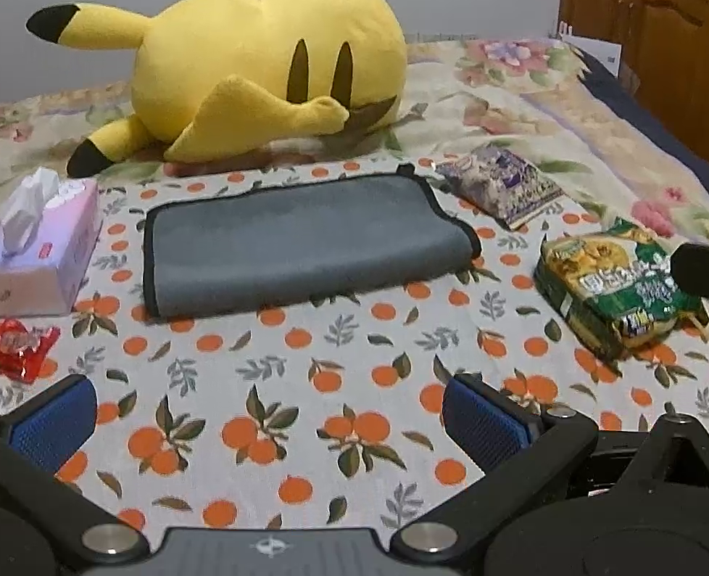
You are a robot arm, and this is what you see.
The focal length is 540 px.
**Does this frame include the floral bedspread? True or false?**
true

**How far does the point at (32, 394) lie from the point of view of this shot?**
35.3 cm

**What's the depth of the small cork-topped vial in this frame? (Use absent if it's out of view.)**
absent

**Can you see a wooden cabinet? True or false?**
true

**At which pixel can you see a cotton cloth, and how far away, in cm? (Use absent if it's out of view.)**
(269, 405), 36.7 cm

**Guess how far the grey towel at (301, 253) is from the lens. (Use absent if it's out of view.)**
47.8 cm

